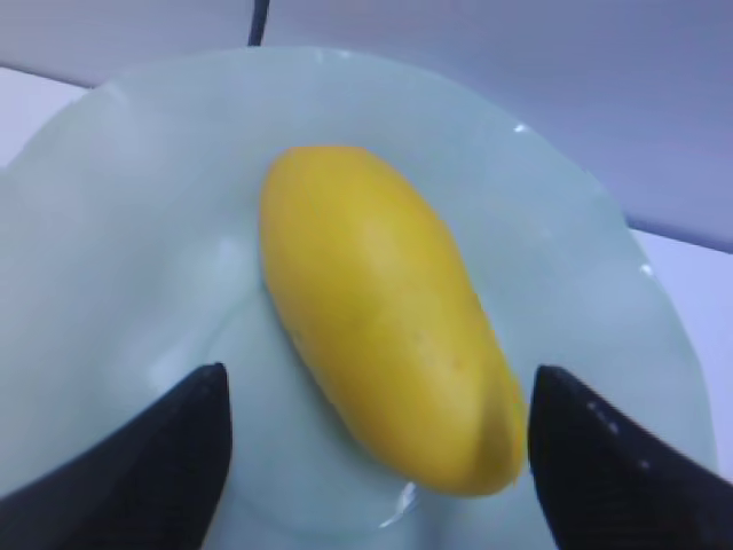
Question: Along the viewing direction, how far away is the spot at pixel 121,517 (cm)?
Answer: ~7.2 cm

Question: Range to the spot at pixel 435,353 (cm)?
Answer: ~13.5 cm

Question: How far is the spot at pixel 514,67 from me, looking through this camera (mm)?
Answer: ~193 mm

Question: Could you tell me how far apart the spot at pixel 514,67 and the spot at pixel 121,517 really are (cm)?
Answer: ~17.6 cm

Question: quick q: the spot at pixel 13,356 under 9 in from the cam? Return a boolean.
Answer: true

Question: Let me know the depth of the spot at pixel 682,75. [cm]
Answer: ~19.5 cm

